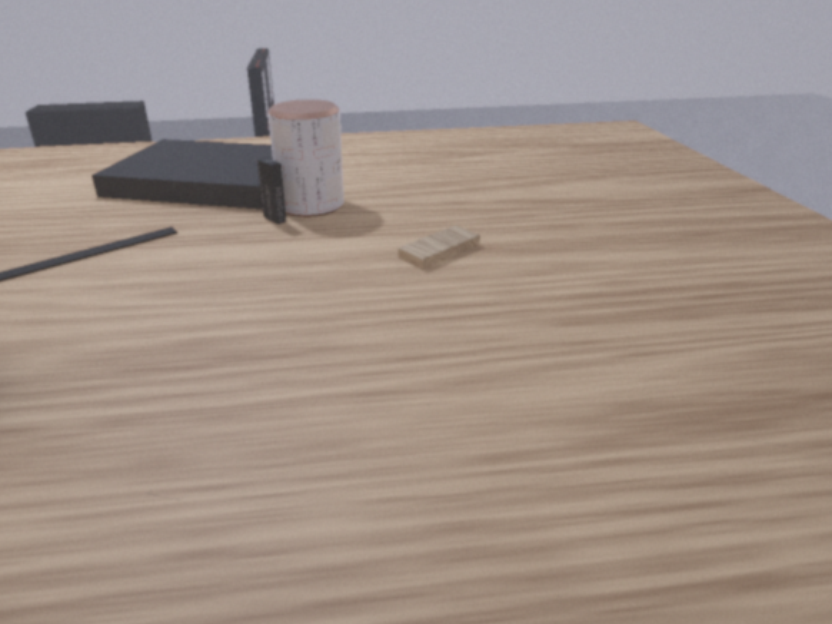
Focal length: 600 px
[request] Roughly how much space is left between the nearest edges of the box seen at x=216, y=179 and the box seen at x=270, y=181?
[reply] About 1.6 centimeters.
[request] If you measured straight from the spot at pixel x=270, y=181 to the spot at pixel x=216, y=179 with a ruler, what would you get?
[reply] About 9.9 centimeters.
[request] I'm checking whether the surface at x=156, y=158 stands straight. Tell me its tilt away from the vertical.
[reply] About 90°.
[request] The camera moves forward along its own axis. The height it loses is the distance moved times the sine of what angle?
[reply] About 32°.
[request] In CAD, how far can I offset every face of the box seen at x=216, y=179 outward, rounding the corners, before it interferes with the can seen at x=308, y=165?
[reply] About 0.6 centimeters.
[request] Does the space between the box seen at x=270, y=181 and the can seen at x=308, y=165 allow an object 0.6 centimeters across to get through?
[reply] Yes.
